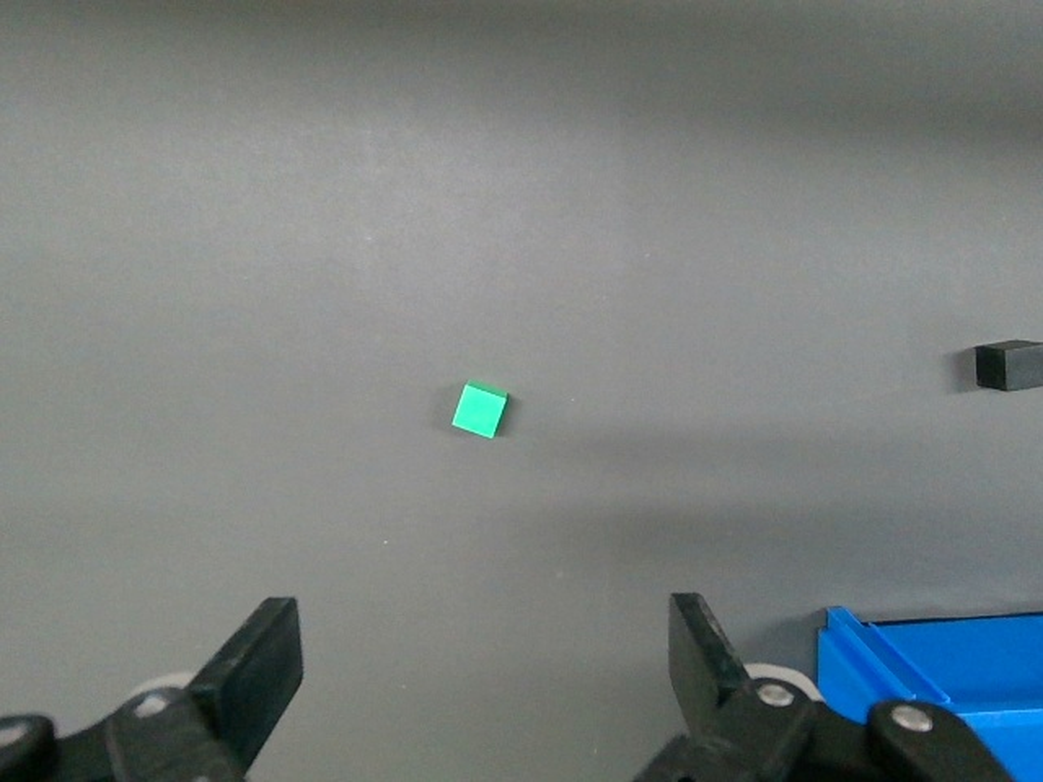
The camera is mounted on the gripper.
Q: Without touching the camera, which way should the black cube at <1006, 364> be moved sideways so that it's centred horizontally in the frame?
a) left b) right
A: a) left
Q: Seen from the wrist camera, is moving the green cube at <479, 411> toward the black cube at <1006, 364> a move to the right or to the left?
a) left b) right
A: b) right
Q: Is the green cube at <479, 411> more than 9 centimetres wide from edge to edge?
a) Yes b) No
A: b) No
